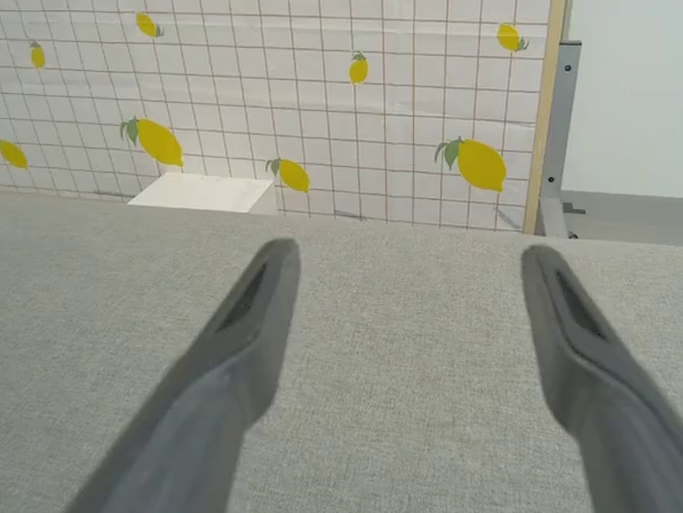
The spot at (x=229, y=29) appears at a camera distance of 93 cm.
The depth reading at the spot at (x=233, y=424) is 9 cm.
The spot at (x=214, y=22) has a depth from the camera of 93 cm.
